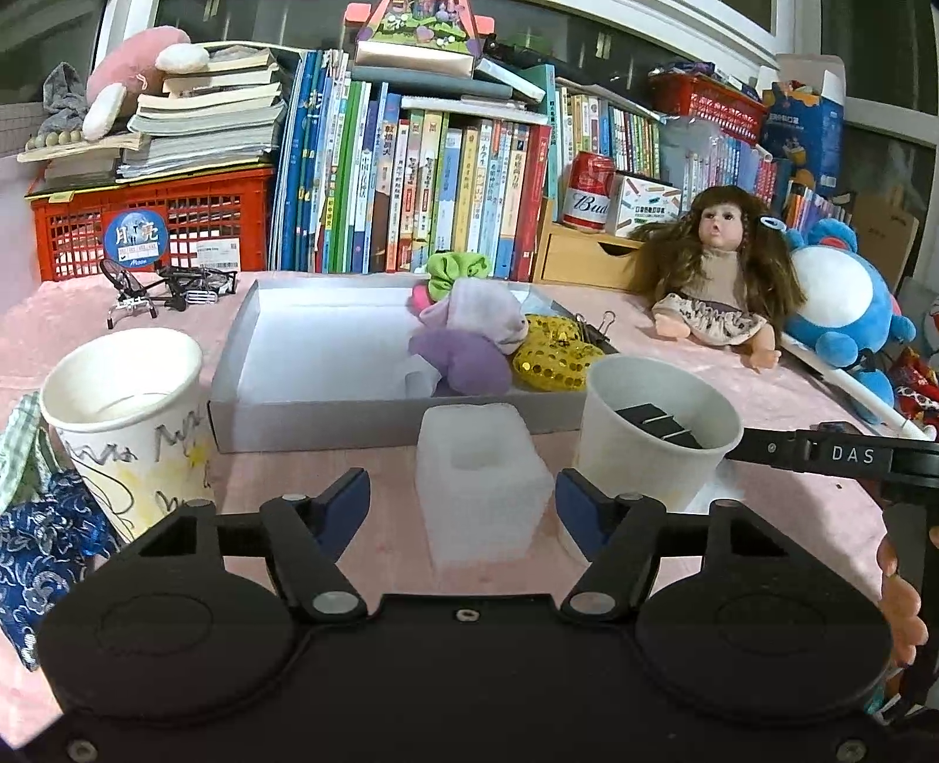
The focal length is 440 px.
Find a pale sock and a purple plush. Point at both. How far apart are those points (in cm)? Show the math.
Pale sock: at (479, 310), depth ≈ 33.2 cm
Purple plush: at (463, 364), depth ≈ 29.4 cm
Offset in the image plane ≈ 4.3 cm
Depth offset = 33.2 - 29.4 = 3.8 cm
Straight-line distance = sqrt(offset in the image plane^2 + depth offset^2) = sqrt(4.3^2 + 3.8^2) = 5.7 cm
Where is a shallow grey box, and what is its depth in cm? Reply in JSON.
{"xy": [317, 420], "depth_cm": 23.1}
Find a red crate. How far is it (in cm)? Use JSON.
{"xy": [158, 226], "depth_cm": 43.3}
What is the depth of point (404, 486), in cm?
23.2
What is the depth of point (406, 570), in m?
0.184
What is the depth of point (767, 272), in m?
0.459
